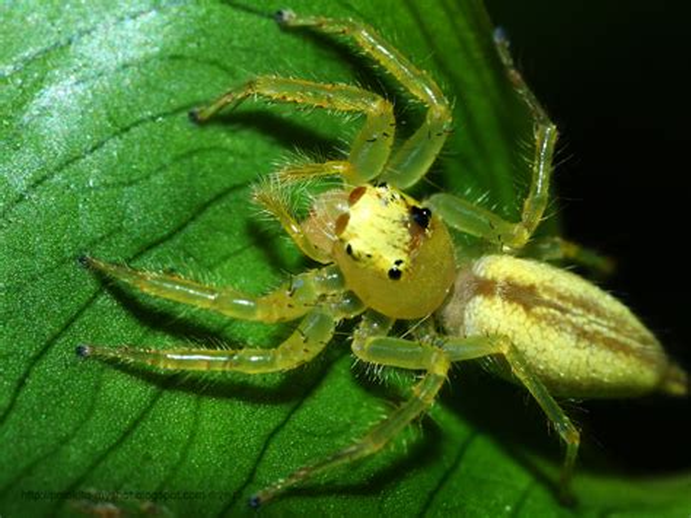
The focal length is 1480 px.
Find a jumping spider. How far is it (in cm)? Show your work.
Position in the image: (419, 269)
Opposite edges: (86, 260), (685, 374)
Size in the image = √((685 − 86)² + (374 − 260)²) = 610 px
Physical size ≈ 1.8 cm
Distance = focal length × physical size / size in the image = 1480 × 1.8 / 610 = 4.4 cm
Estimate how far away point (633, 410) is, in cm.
4.9
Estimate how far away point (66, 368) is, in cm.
3.7
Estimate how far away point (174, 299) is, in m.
0.04
